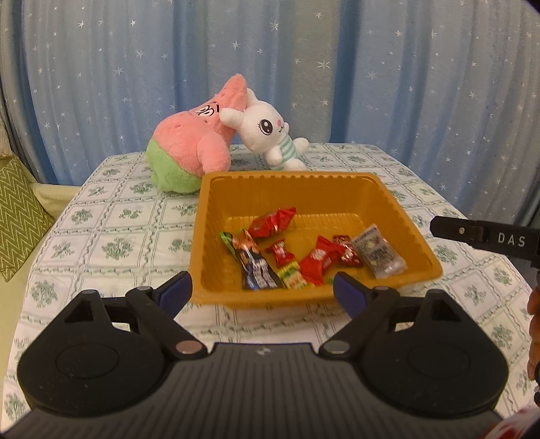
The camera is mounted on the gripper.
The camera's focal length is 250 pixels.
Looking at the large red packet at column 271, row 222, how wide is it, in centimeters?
About 2.9cm across.
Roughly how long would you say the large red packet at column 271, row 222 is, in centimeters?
I'd put the large red packet at column 271, row 222 at 6.7cm.
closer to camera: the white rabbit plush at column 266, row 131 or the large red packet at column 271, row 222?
The large red packet sits closer.
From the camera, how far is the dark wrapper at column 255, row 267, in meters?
Approximately 0.278m.
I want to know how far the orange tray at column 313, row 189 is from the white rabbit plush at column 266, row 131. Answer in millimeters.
roughly 137mm
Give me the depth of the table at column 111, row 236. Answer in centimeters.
Depth: 33.0cm.
